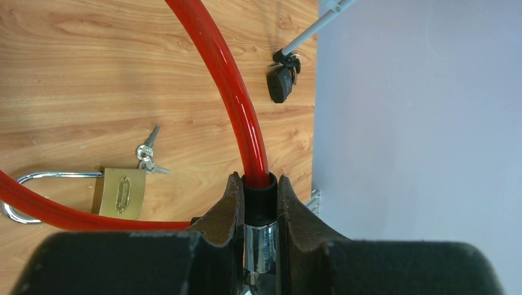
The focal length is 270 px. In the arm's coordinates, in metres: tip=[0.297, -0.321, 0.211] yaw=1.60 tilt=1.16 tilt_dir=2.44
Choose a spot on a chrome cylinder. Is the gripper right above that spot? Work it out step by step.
Chrome cylinder: pixel (260, 235)
Where the gripper would land: (92, 150)
Offset right in the image ≈ -0.020 m, ignoring height (the point only appears right of the landing spot because of the viewpoint)
Offset up in the image ≈ -0.020 m
Image right, in the arm's axes = (cos(yaw), sin(yaw)) = (cos(1.60), sin(1.60)) = (-0.029, 1.000)
Image up, in the arm's axes = (-sin(yaw), cos(yaw)) = (-1.000, -0.029)
Move = offset right * image right + offset up * image up = -0.020 * (-0.029, 1.000) + (-0.020) * (-1.000, -0.029) = (0.021, -0.019) m
New position = tip + move = (0.297, -0.321) + (0.021, -0.019) = (0.318, -0.340) m
Distance to move = sqrt(0.021^2 + (-0.019)^2) = 0.028 m
Lined up (within 0.02 m)? 0.028 >= 0.02, so no
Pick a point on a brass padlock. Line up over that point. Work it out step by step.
Brass padlock: pixel (120, 187)
Where the gripper would land: (92, 150)
Offset right in the image ≈ 0.018 m
Offset up in the image ≈ -0.040 m
Image right, in the arm's axes = (cos(yaw), sin(yaw)) = (cos(1.60), sin(1.60)) = (-0.029, 1.000)
Image up, in the arm's axes = (-sin(yaw), cos(yaw)) = (-1.000, -0.029)
Move = offset right * image right + offset up * image up = 0.018 * (-0.029, 1.000) + (-0.040) * (-1.000, -0.029) = (0.039, 0.019) m
New position = tip + move = (0.297, -0.321) + (0.039, 0.019) = (0.336, -0.302) m
Distance to move = sqrt(0.039^2 + 0.019^2) = 0.043 m
Lined up to begin with (within 0.02 m)? 0.043 >= 0.02, so no
